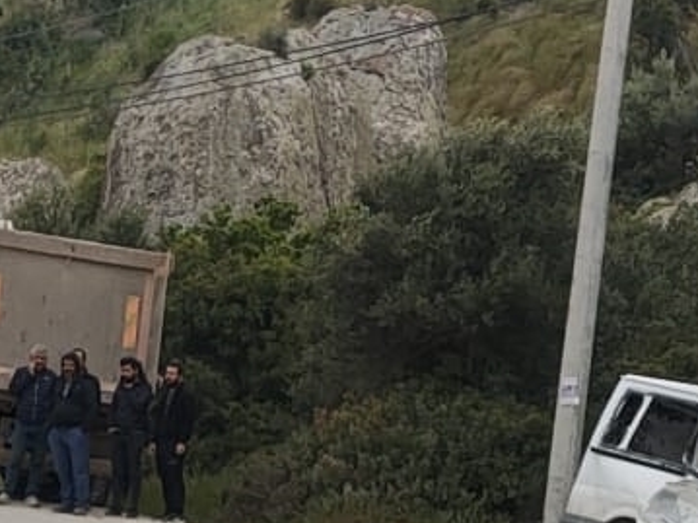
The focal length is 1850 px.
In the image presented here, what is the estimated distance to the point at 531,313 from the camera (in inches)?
843

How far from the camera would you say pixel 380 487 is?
20.3 meters

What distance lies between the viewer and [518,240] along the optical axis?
2151cm

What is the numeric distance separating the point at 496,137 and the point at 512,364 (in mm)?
2752

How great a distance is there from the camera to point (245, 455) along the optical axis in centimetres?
2561

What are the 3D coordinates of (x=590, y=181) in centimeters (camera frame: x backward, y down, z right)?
(-1851, -80, 242)

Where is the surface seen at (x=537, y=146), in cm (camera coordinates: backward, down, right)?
(-2187, -136, 224)

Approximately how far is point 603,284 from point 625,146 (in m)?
18.6

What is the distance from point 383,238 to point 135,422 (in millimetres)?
3606

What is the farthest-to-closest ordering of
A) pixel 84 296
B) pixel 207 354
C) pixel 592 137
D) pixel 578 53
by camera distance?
pixel 578 53 → pixel 207 354 → pixel 84 296 → pixel 592 137

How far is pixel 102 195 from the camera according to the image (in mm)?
45513

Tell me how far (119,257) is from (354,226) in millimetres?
2960

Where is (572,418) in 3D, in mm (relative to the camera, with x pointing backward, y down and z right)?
(-18240, 1557, 2211)

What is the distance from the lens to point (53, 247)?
73.7 feet

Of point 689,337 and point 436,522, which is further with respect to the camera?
point 689,337

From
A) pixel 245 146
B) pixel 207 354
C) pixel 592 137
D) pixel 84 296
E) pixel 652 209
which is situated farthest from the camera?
pixel 245 146

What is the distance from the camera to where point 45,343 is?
22371 millimetres

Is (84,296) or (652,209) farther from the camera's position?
(652,209)

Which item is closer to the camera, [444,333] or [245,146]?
[444,333]

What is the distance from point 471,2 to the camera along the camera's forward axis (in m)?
58.5

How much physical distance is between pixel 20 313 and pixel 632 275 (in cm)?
733

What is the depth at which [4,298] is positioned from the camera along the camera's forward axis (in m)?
22.1

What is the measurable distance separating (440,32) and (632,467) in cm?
3880
